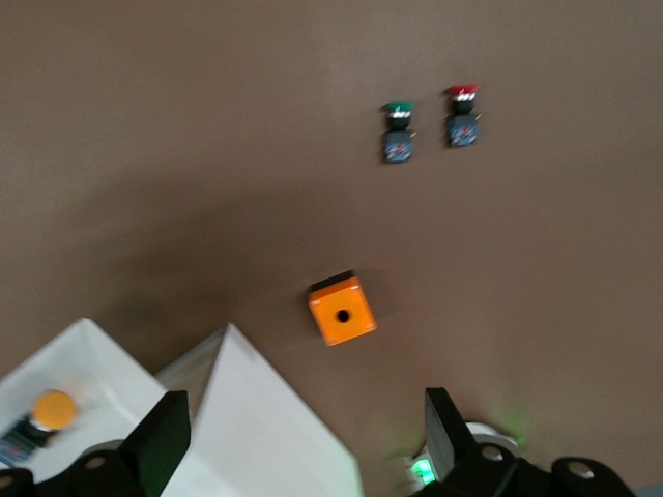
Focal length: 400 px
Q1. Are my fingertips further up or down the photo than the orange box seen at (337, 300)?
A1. The fingertips are further down in the photo.

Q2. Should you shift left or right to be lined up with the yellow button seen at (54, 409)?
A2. Left, as far as I can tell.

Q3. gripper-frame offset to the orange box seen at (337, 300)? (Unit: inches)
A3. The hand-frame displacement from the fingertips to the orange box seen at (337, 300) is 0.8 inches to the right, 2.3 inches down and 15.8 inches forward.

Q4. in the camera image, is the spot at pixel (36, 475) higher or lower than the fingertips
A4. In the camera image, the spot at pixel (36, 475) appears lower than the fingertips.

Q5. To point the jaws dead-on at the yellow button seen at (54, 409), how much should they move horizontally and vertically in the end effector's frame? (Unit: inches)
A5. The gripper should go 10.5 inches to the left and 5.0 inches down.

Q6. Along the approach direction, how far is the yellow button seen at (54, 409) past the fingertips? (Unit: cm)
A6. Close to 22.4 centimeters.

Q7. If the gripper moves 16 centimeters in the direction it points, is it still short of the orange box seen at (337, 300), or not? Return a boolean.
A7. True

